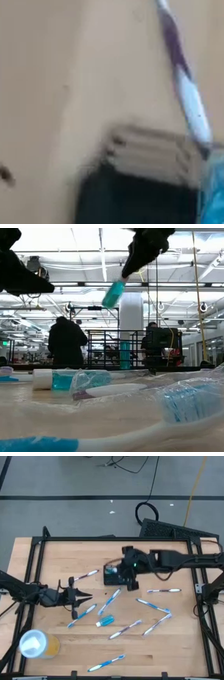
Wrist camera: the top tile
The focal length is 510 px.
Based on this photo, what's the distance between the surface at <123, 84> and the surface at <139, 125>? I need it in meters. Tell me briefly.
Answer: approx 0.03 metres
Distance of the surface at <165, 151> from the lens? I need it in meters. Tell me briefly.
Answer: It's roughly 0.36 metres from the lens.
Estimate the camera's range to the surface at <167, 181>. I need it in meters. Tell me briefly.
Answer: It's 0.34 metres away.
